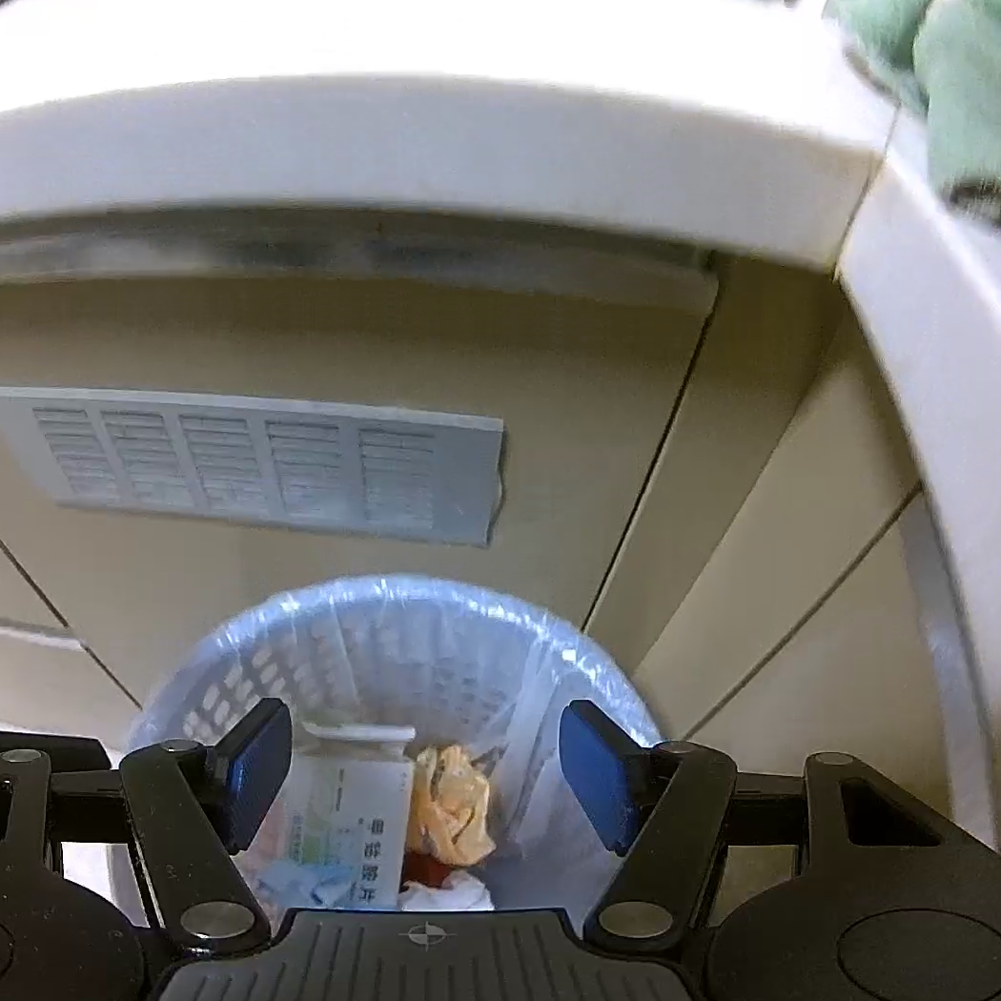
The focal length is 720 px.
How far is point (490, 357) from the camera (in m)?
0.23
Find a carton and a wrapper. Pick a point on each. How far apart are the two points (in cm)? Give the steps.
Carton: at (347, 814), depth ~ 38.2 cm
Wrapper: at (457, 800), depth ~ 40.7 cm
Offset in the image plane ~ 6.3 cm
Depth offset = 40.7 - 38.2 = 2.5 cm
Distance = sqrt(offset in the image plane**2 + depth offset**2) = sqrt(6.3**2 + 2.5**2) = 6.8 cm
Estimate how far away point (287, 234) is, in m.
0.20
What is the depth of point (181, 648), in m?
0.47
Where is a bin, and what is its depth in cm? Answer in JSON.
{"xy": [333, 647], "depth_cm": 35.3}
